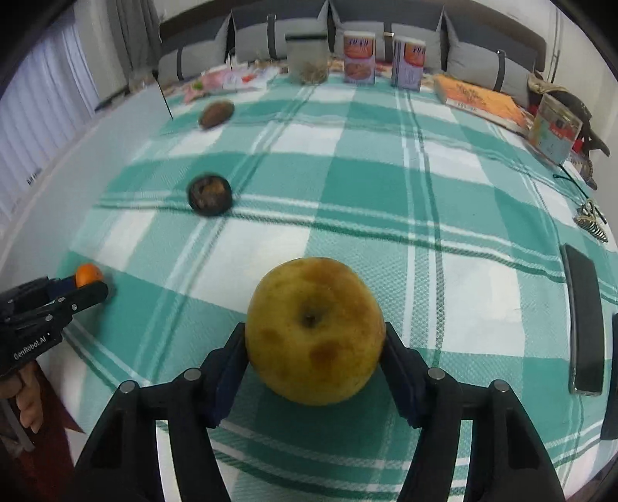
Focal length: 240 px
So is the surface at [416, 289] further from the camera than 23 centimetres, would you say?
no
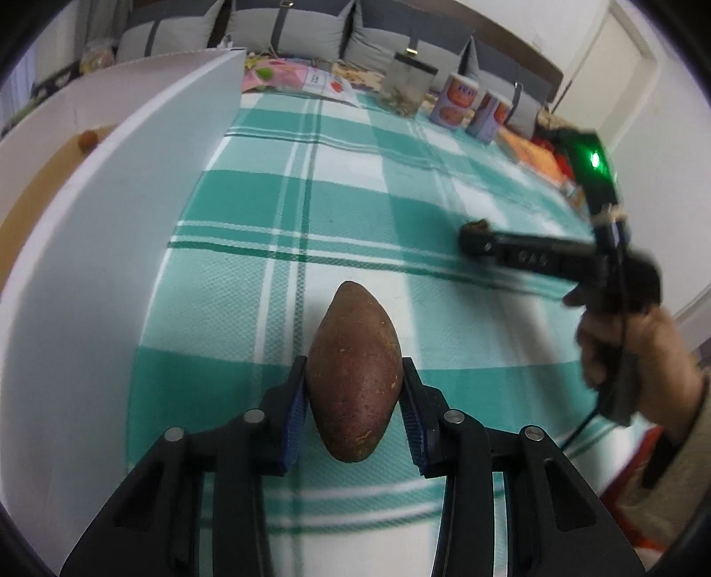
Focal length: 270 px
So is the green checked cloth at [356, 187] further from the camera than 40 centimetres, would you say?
no
